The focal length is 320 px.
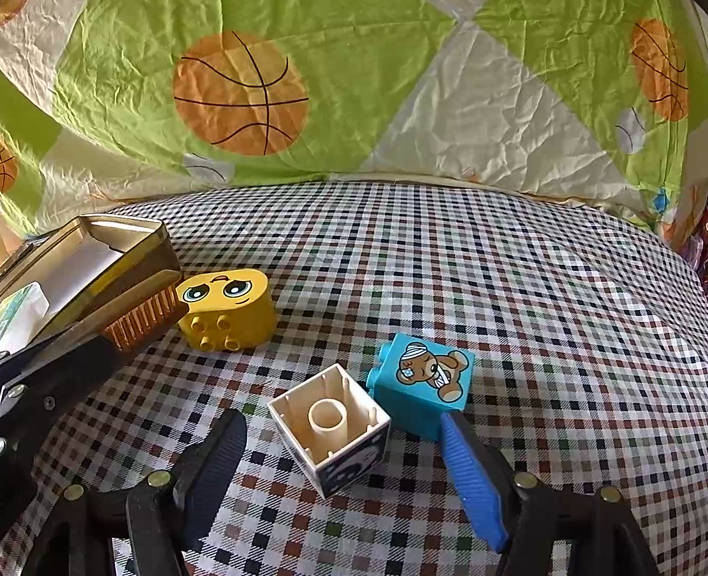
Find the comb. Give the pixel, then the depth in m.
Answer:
(143,319), 0.121 m

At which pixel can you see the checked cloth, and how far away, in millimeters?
(546, 309), 201 millimeters

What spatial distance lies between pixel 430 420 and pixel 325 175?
31.4cm

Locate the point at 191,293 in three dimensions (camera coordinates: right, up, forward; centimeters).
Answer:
(-9.4, -0.1, 17.0)

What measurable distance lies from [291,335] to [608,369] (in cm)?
20.6

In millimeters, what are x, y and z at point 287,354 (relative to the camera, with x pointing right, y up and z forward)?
(-37, -37, 174)

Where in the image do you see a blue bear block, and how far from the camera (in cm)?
(426, 382), 12.2 cm

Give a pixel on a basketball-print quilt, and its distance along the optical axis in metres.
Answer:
(337, 73), 0.277 metres

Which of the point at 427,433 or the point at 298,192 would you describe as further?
the point at 298,192

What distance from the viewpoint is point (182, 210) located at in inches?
13.65

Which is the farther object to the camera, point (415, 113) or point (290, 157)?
point (290, 157)

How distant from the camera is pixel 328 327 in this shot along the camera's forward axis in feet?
0.622

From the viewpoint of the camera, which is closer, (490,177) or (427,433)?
(427,433)

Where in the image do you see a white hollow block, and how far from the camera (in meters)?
(332, 434), 0.099 meters

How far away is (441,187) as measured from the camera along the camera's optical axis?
364 millimetres

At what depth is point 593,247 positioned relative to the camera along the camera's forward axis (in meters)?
0.266

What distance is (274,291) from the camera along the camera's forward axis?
21.8 cm

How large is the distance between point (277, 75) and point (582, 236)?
0.360 m

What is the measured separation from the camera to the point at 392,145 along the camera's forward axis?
0.330 meters

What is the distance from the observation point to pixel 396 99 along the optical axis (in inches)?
11.56

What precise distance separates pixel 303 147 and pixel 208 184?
14.5cm

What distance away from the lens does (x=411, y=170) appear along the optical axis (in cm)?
35.2

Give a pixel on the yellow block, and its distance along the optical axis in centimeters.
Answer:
(227, 303), 16.2 centimeters
